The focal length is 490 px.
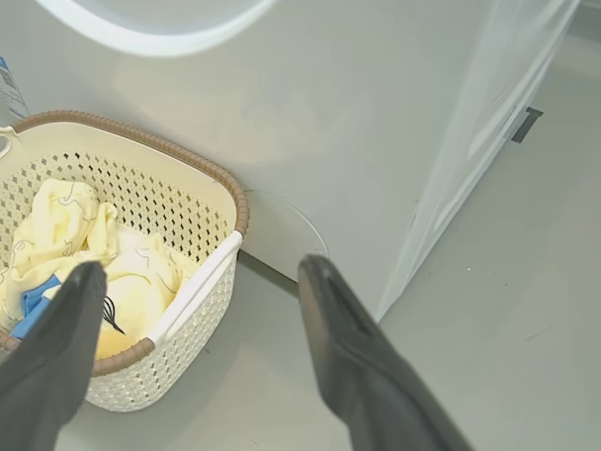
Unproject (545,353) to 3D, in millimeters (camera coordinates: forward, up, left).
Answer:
(506, -118, -222)

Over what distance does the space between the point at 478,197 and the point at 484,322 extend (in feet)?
0.553

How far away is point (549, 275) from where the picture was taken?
56.4cm

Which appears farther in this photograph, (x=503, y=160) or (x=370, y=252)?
(x=503, y=160)

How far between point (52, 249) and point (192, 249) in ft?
0.467

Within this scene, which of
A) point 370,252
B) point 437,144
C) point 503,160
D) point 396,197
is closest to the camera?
point 437,144

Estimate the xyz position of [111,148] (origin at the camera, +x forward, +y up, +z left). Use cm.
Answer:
(48.3, 8.0, 19.6)

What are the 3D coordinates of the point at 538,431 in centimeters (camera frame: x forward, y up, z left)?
(45.9, -17.3, -19.6)

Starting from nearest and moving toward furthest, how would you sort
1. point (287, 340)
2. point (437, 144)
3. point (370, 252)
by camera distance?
point (437, 144) → point (370, 252) → point (287, 340)

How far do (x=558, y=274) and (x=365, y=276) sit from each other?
252 millimetres

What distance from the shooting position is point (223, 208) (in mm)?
443

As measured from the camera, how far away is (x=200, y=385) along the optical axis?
449 millimetres

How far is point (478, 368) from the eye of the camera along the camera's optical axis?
19.24 inches

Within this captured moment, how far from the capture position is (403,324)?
510 mm

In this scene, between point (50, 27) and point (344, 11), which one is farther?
point (50, 27)

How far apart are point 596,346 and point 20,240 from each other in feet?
1.872

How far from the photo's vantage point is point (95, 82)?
1.499 ft

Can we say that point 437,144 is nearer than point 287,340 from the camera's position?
Yes

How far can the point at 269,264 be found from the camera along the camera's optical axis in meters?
0.505

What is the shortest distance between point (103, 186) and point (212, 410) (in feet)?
0.881

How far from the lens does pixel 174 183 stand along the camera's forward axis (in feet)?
1.540

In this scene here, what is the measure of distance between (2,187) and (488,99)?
44.7 centimetres

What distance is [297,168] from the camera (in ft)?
1.257
